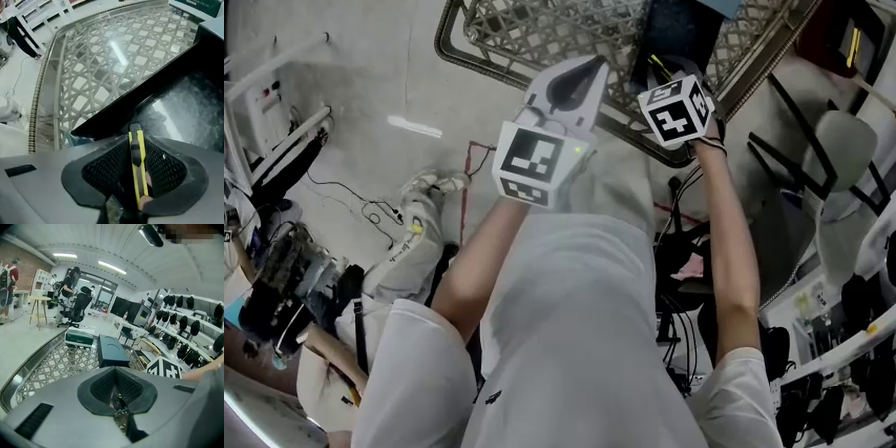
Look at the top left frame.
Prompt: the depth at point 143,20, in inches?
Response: approx. 8.2 inches

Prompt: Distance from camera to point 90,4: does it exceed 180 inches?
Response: no

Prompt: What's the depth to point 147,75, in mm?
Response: approx. 164 millimetres

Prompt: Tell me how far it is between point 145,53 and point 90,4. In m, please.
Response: approx. 3.158 metres

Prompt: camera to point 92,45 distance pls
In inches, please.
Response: approx. 9.0 inches

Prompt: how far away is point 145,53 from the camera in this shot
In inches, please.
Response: approx. 7.0 inches

